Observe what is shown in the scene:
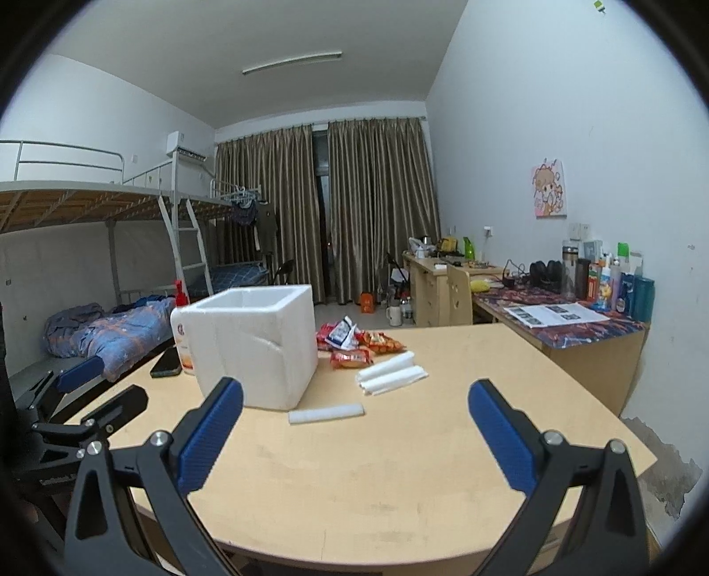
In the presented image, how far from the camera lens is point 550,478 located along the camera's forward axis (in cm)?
4.6

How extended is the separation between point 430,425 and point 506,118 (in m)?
1.95

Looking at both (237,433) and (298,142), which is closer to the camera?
(237,433)

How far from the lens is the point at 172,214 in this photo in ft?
5.57

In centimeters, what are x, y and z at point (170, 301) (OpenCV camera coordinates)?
(-126.1, -0.3, 155.0)

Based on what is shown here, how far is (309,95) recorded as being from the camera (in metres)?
2.99

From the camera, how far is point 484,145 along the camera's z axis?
1768 mm

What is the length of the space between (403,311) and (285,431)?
271.4 cm

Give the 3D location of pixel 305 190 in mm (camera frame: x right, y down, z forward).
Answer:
(-698, -1592, 3624)

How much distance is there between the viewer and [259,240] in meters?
3.38

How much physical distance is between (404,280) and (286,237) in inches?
72.28

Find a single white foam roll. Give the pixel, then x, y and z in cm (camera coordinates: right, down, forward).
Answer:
(326,413), at (-3.9, 15.7, 35.7)

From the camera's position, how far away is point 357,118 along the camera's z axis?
3.36 meters

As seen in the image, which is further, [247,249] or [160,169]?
[247,249]

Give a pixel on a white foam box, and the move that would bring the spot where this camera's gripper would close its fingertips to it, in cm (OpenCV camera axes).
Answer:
(255, 344), offset (-13.6, 2.1, 22.0)

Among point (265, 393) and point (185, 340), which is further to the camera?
point (185, 340)

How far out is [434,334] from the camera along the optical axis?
650mm

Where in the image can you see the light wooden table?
(398, 465)

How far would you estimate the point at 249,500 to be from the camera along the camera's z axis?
209 millimetres

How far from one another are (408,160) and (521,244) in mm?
2564
